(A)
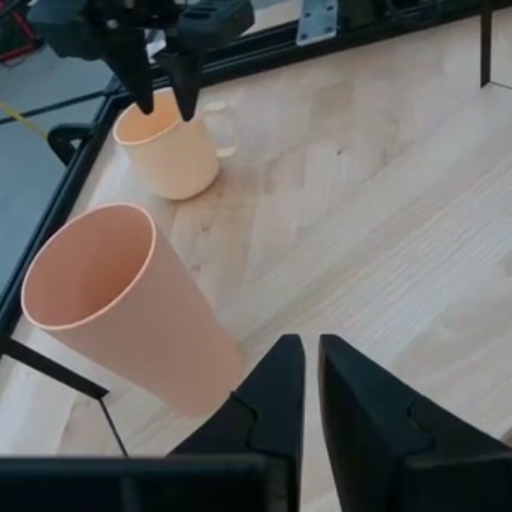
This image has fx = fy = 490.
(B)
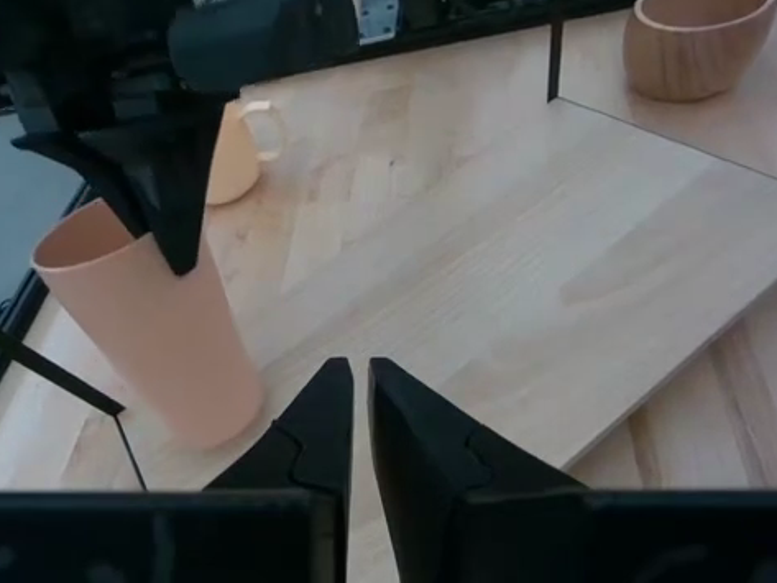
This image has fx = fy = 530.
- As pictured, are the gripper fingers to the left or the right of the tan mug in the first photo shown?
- Right
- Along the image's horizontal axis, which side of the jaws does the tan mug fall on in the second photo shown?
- Left
